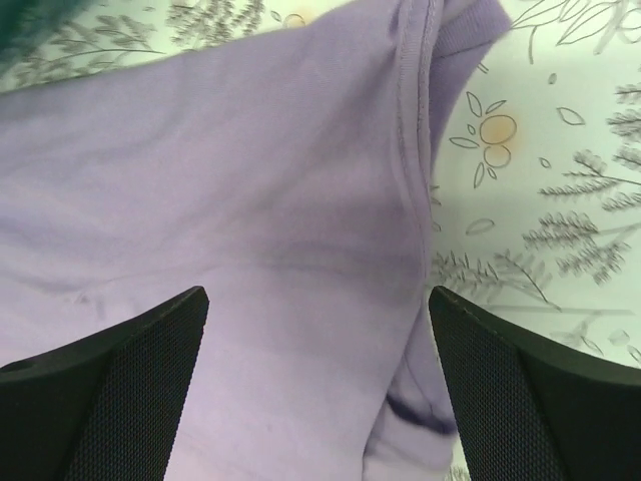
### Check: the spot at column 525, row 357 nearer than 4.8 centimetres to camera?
no

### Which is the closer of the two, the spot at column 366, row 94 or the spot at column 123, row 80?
the spot at column 366, row 94

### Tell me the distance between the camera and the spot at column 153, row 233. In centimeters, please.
about 22.9 centimetres

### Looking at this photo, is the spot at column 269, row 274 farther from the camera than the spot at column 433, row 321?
yes

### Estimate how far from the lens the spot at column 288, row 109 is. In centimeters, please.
about 17.7 centimetres

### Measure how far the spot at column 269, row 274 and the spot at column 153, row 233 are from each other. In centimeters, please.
about 7.7 centimetres

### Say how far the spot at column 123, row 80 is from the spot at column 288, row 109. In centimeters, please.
about 9.7 centimetres

